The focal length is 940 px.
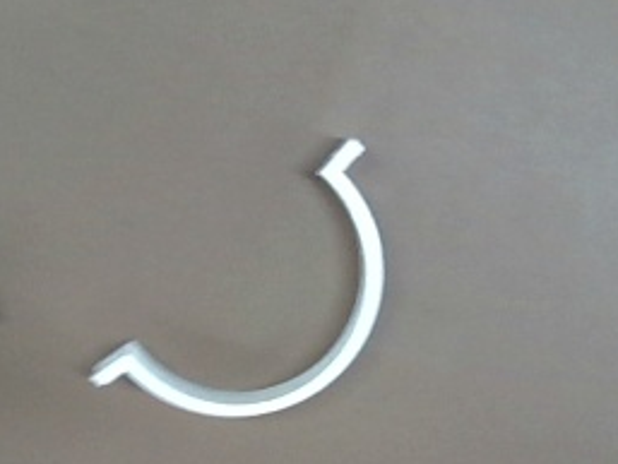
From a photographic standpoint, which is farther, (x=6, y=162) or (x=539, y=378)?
(x=539, y=378)

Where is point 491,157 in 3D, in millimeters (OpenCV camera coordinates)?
(104, -41, 540)

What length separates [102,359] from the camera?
0.53 m

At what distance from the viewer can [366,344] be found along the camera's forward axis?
0.54 meters

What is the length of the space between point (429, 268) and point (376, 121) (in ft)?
0.29

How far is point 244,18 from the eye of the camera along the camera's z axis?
1.697ft

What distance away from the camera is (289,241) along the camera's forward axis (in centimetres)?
53.2

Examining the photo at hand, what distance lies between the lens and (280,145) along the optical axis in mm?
526

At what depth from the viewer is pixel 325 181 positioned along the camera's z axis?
530 millimetres

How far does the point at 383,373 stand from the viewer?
0.55 meters

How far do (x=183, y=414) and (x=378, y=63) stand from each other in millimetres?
227

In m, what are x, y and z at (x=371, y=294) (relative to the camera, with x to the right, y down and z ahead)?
(0.035, 0.036, 0.529)

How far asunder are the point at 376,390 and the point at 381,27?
20.6 cm

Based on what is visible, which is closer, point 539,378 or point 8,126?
point 8,126

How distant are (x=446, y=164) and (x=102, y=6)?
0.21 metres

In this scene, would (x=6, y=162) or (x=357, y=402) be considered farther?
(x=357, y=402)

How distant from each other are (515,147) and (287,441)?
21.5cm

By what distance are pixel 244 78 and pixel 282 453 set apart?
0.22 m

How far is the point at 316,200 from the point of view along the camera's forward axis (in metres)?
0.53

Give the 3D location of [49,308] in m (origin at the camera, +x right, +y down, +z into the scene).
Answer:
(-0.146, 0.044, 0.521)

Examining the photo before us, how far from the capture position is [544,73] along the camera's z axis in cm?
53.8
